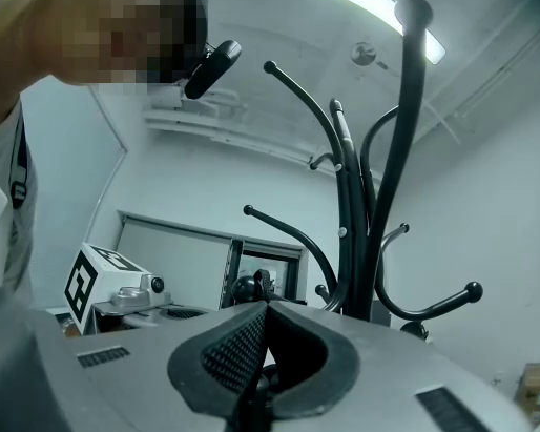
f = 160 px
Query: Tell me how far into the scene pixel [391, 306] sits, measured from the camera. Tell me briefly.
Result: Roughly 0.14 meters from the viewpoint.
Query: does the camera sit more than 4 meters from pixel [281, 188]
Result: nope
Query: Please report the distance between the lens and pixel [333, 135]. Tell me briefly.
Result: Maybe 0.23 meters.
